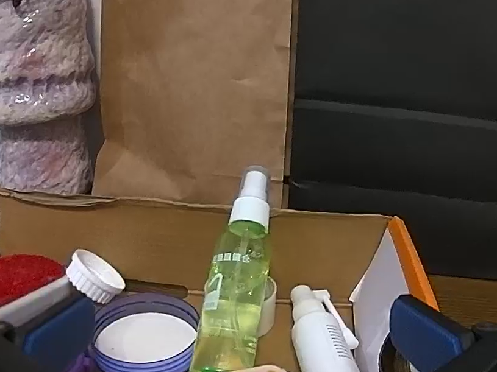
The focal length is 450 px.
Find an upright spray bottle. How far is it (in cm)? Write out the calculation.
Position in the image: (237, 287)
Edges: (210, 268), (266, 278)
Size in pixels = sqrt((266 - 210)^2 + (278 - 268)^2) = 57 px
Actual size: about 3.0 cm
Distance from the camera = focal length * actual size / size in pixels = 450 * 3.0 / 57 = 23.7 cm
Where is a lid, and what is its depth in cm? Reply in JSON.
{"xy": [146, 339], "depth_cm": 25.2}
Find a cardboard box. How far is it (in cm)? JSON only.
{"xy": [182, 238], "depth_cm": 30.0}
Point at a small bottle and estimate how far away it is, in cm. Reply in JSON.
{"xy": [328, 354], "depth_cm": 21.9}
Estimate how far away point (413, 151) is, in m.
0.319
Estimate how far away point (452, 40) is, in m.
0.286
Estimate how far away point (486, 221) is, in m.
0.315
